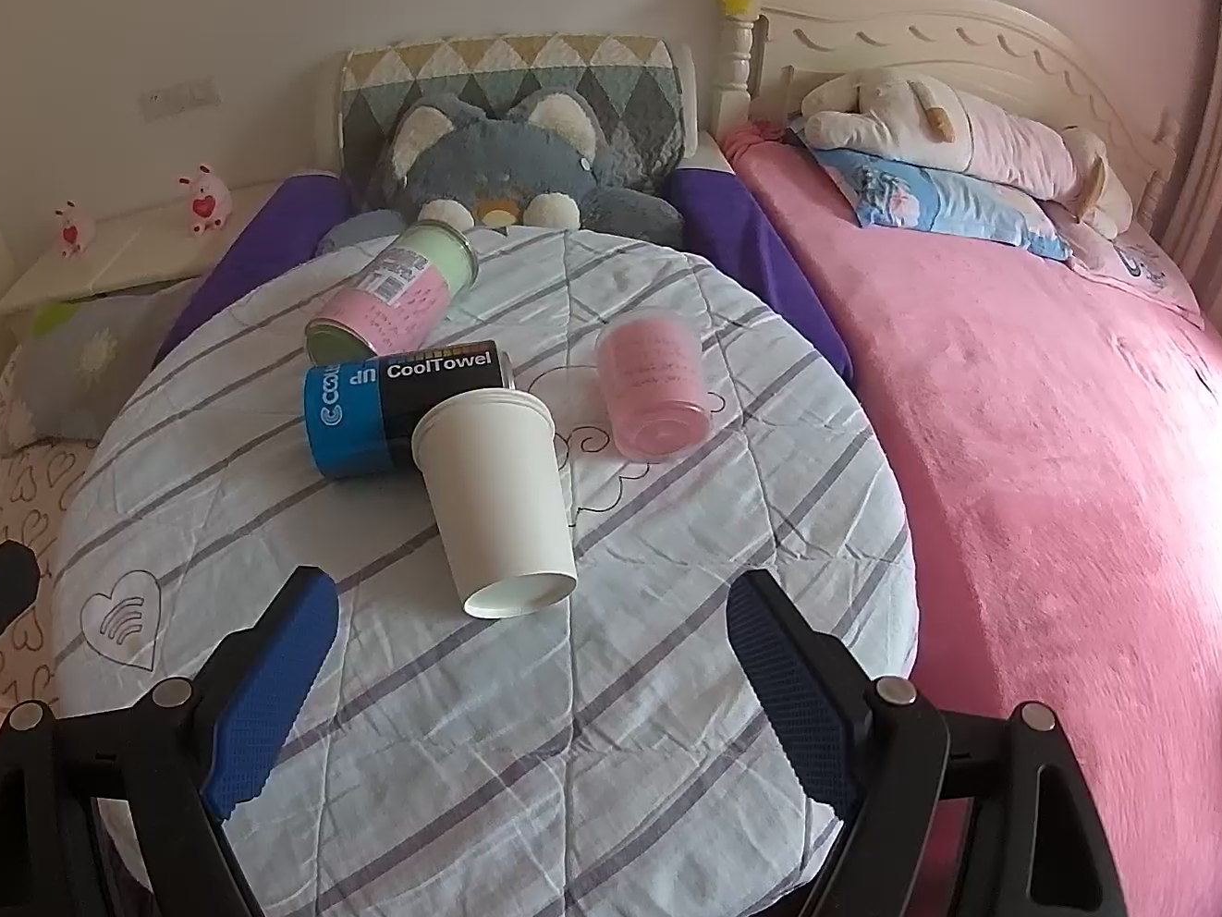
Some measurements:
Horizontally in the photo, is the path from the cream headboard at (783,41) to the white paper cup at (485,446) to the right or to the left? Left.
Along the camera's axes, how far is it from the pink plastic cup at (650,358) to the striped pale cloth at (557,792) in each of left/right, up/down and forward/back? Left: 0.054 metres, then down: 0.191 metres, then back: 0.102 metres.
Does sliding the pink plastic cup at (650,358) across to the cream headboard at (783,41) bring it closer to the camera or take it farther from the camera? Farther.
When the grey plush cushion at (85,358) is moved to the striped pale cloth at (557,792), is the motion up or down in the image? Down.
For the pink plastic cup at (650,358) to reach the grey plush cushion at (85,358), which depth direction relative to the camera is needed: farther or closer? Farther.
Imagine someone sliding the grey plush cushion at (85,358) over to the white paper cup at (485,446). Right or left, in the image? Right.
